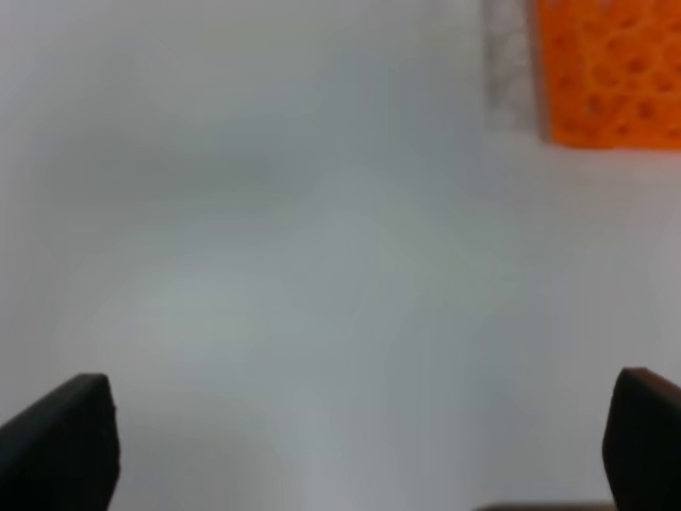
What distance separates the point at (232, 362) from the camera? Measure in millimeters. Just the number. 354
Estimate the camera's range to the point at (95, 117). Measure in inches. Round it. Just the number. 17
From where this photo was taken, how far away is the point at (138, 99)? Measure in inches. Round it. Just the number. 17
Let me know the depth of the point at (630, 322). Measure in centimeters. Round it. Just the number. 38
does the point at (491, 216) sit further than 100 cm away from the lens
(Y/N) N
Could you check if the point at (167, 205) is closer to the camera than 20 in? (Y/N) Y
